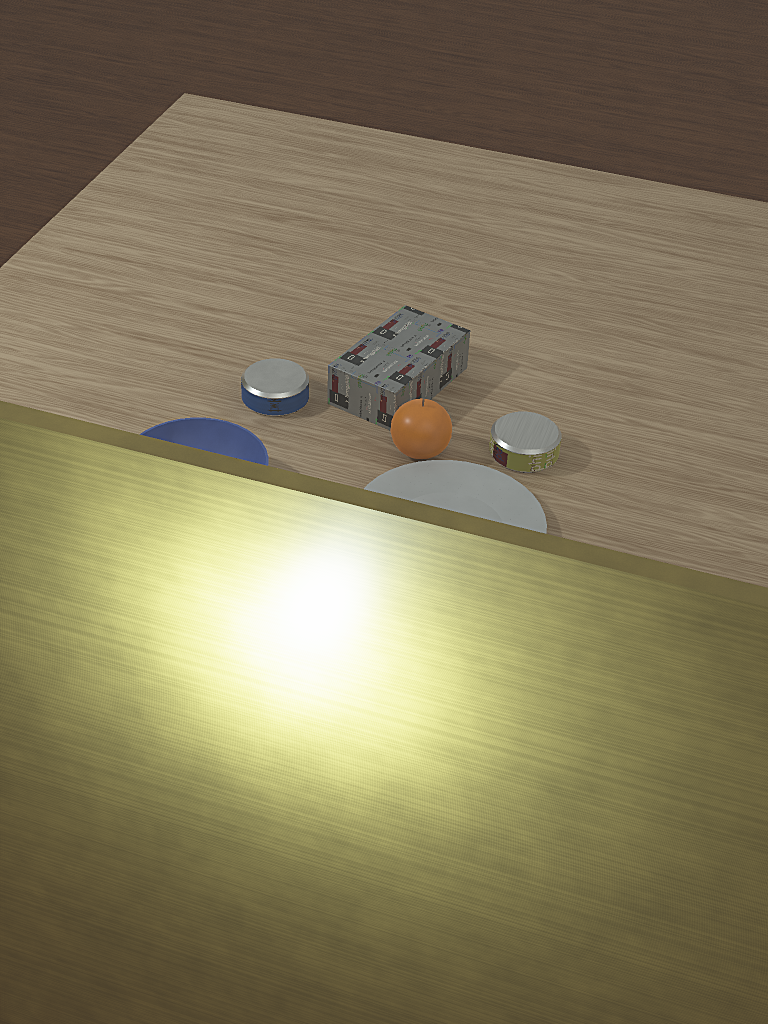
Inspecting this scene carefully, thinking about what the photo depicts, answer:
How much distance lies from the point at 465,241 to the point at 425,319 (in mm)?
322

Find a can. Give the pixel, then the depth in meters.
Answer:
[525, 442], 1.850 meters

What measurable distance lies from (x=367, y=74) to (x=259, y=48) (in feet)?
1.124

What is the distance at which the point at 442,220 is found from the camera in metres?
2.328

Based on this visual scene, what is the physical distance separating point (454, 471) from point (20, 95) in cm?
272.6

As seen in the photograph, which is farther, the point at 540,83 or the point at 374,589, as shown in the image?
the point at 540,83

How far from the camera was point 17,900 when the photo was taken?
161.7cm

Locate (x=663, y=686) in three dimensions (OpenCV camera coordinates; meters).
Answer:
(0.205, 0.128, 1.137)

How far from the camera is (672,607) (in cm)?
108.9

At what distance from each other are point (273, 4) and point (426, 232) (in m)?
2.644

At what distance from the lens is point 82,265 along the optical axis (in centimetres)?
219.0

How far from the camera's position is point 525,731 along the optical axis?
1213 mm

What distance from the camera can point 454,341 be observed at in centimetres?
196.7

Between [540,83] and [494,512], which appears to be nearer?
[494,512]

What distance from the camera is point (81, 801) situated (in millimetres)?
1470

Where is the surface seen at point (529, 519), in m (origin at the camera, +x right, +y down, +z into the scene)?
(0.166, 0.009, 1.775)

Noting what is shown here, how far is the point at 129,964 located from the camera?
5.317ft

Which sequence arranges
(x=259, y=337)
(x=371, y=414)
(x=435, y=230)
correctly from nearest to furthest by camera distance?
(x=371, y=414)
(x=259, y=337)
(x=435, y=230)
